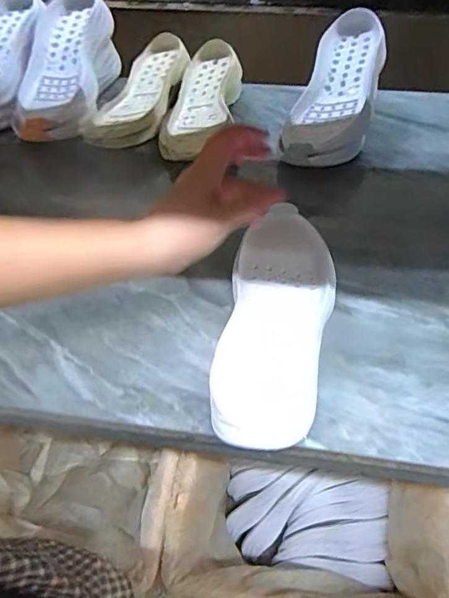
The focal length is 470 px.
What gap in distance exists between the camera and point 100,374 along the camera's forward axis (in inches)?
18.32

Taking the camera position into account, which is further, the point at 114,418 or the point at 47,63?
the point at 47,63

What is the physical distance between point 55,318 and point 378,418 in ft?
1.140

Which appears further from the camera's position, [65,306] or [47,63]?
[47,63]

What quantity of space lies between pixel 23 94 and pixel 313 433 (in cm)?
68.3

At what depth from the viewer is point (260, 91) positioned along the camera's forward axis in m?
0.804

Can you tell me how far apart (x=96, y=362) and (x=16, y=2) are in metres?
0.705

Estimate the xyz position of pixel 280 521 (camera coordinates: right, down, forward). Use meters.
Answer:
(0.128, 0.503, 1.000)

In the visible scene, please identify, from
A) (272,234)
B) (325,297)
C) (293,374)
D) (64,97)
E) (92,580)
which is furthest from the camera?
(64,97)

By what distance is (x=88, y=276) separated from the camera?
385 millimetres

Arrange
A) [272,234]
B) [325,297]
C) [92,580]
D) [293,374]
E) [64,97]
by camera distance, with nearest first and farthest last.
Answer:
[293,374]
[325,297]
[272,234]
[92,580]
[64,97]

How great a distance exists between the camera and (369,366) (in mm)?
434

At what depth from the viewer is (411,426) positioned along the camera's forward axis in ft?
1.277

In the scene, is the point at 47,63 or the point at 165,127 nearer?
the point at 165,127

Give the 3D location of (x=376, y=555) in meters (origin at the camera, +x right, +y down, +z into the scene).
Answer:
(0.336, 0.567, 0.953)

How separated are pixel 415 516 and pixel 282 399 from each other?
0.577 metres

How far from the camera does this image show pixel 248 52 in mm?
1490

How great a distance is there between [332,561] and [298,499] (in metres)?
0.145

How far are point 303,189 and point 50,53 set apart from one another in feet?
1.555

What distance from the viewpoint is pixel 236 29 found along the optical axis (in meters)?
1.446

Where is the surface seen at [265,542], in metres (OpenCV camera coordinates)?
(0.096, 0.544, 0.993)

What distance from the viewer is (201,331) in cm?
48.5

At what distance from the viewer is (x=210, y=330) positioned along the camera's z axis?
0.485m
